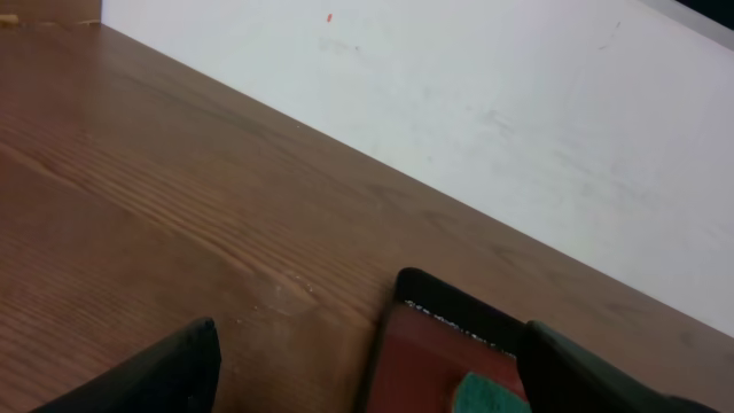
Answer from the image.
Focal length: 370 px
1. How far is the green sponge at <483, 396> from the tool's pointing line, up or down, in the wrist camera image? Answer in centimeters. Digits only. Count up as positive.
-17.2
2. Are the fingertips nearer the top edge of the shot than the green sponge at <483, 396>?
Yes.
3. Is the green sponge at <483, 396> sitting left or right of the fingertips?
right
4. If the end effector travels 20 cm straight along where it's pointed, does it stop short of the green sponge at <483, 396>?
No.
